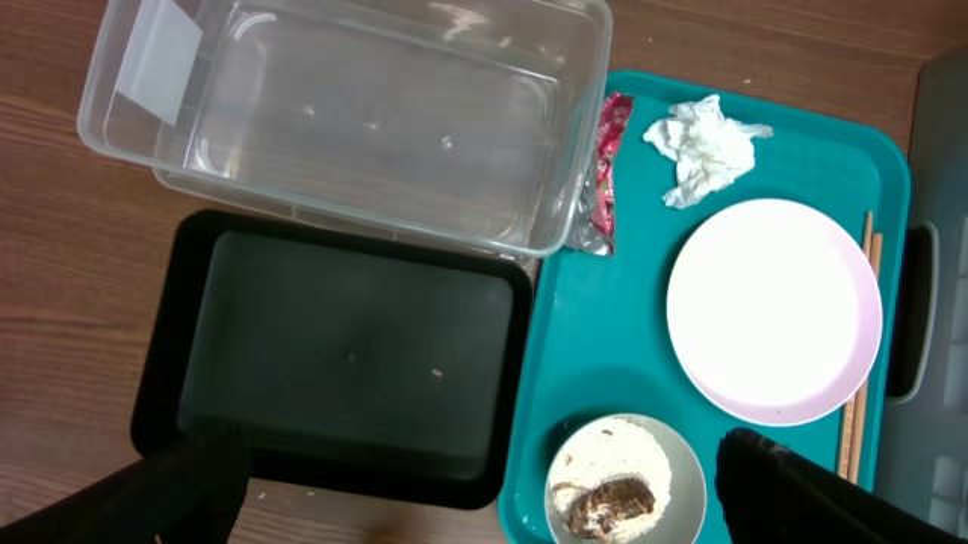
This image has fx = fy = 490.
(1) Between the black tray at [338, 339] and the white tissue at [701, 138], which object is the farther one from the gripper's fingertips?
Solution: white tissue
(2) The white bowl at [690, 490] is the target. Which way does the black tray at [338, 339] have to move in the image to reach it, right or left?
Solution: right
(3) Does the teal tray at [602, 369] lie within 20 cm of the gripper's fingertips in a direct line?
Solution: no
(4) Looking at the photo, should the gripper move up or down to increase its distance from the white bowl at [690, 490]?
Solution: up
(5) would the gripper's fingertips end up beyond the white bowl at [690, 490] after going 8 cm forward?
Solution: no
